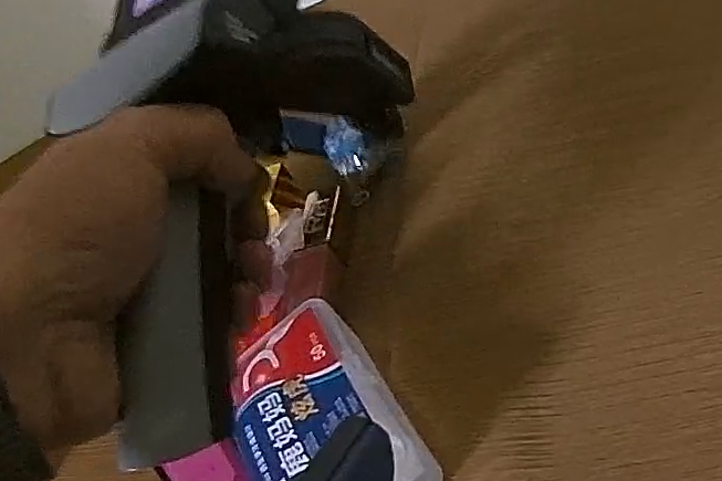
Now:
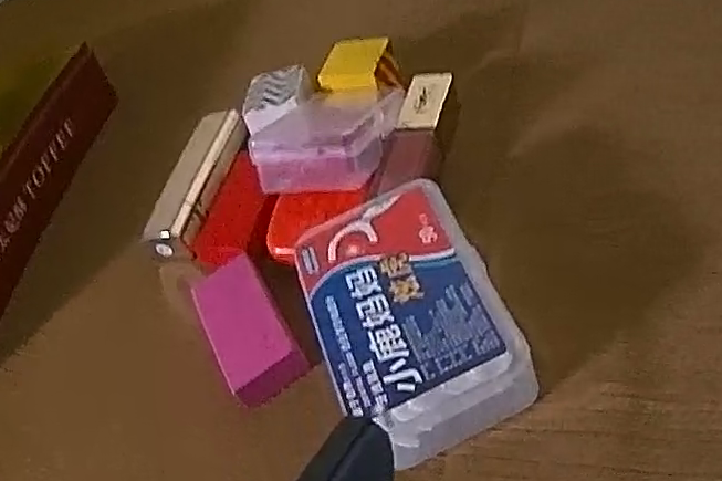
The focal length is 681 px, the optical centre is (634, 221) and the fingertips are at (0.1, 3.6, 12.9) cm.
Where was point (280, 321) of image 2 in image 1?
[222, 450]
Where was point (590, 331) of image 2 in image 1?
[485, 407]
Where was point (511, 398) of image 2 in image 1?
out of view
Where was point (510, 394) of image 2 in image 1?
out of view
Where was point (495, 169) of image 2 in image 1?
[387, 268]
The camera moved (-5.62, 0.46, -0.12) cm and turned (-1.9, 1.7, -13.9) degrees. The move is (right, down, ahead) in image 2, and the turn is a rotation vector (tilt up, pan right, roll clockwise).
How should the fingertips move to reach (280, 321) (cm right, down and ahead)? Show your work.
Match in image 1: (222, 450)
Lens distortion: too large to triangulate
Depth ~ 21.5 cm
Right of the camera ~ -12.5 cm
Down from the camera ~ 3.5 cm
From the fingertips = (right, down, depth) - fingertips = (-12.5, 3.5, 21.5) - (0.1, 3.6, 12.9) = (-12.6, -0.1, 8.6) cm
Between the fingers? no
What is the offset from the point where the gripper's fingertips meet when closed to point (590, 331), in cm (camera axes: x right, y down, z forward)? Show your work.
Match in image 1: (485, 407)
Lens distortion: small
With the camera's turn undone = (485, 407) rotated by (1.9, -1.7, 13.9) degrees = (427, 341)
Disparity in x = 427 - 590 = -163 px
Pixels from centre = 427 - 634 = -207 px
Depth = (focal length * move right - pixels from centre * move ahead) / disparity = (681 * (-5.62) - (-207) * (-0.12)) / (-163) = (-3827.22 - 24.84) / (-163) = -3852.06 / (-163) = 23.6 cm
Right of the camera = (x - centre x) * depth / focal length = (590 - 634) * 23.6 / 681 = -1.5 cm
Down from the camera = (y - centre y) * depth / focal length = (331 - 221) * 23.6 / 681 = 3.8 cm
From the fingertips = (right, down, depth) - fingertips = (-1.5, 3.8, 23.6) - (0.1, 3.6, 12.9) = (-1.6, 0.2, 10.7) cm
Between the fingers? no
